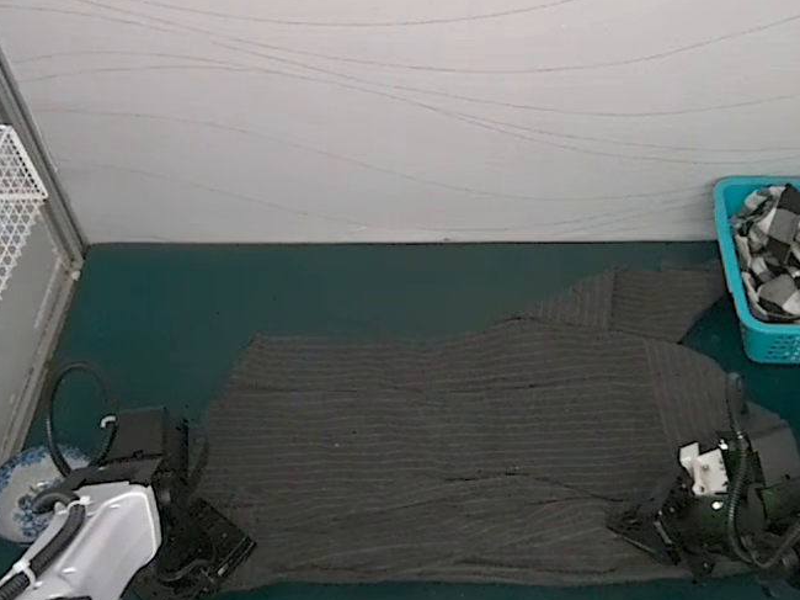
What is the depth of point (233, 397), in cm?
107.1
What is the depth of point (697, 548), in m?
0.843
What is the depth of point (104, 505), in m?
0.608
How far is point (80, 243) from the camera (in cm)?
125.6
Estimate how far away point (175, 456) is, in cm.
77.1
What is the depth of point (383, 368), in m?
1.110
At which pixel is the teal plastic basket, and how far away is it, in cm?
(777, 340), 105.7 cm
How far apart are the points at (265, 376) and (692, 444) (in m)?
0.507
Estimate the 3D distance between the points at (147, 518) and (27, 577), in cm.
14.5
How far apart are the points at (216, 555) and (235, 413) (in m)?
0.264
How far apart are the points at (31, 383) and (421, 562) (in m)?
0.590
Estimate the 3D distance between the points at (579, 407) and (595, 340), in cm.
9.7
